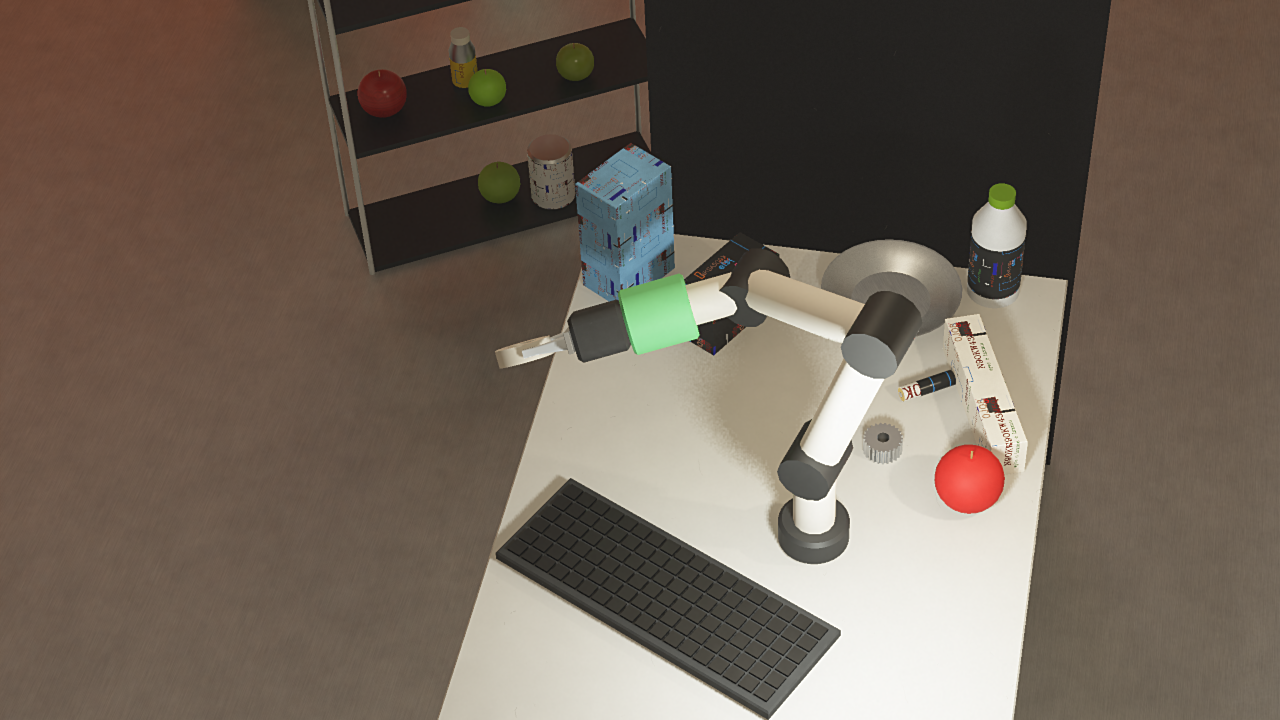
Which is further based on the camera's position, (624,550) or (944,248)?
(944,248)

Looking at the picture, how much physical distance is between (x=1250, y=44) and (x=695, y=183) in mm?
1404

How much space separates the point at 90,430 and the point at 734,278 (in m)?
1.528

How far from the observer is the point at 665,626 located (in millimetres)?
2485

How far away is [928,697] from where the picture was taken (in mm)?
2432

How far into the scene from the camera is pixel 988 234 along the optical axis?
2729 millimetres

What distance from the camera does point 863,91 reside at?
3153 mm

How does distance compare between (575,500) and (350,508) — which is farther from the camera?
(350,508)

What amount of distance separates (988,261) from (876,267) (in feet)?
0.503

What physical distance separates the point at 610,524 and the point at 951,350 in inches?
17.74

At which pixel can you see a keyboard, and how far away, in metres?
(670,597), 2.511 metres

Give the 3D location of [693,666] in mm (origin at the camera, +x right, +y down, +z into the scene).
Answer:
(55, 314, 2452)

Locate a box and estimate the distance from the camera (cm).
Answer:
(625, 222), 273.8 cm

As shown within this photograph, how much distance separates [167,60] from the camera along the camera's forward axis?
4345 mm

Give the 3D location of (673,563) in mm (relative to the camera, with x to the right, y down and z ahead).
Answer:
(36, 216, 2542)

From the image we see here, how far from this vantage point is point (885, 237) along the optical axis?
131.30 inches

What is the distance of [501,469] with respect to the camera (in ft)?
11.943

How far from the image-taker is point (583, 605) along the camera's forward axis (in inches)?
99.02

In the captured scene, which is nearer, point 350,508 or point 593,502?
point 593,502
